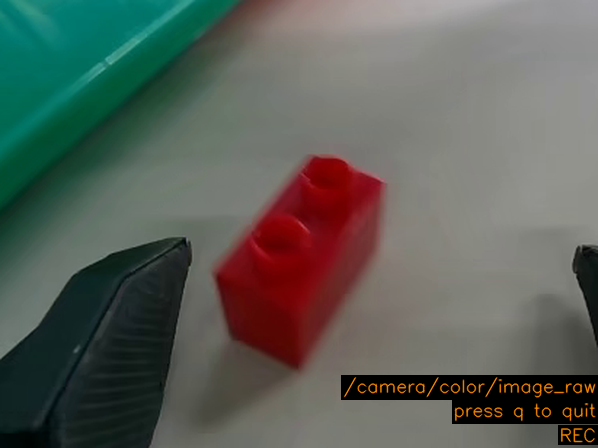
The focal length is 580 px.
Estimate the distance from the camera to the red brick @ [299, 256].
9.6cm from the camera.
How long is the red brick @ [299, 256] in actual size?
4.0cm, roughly.
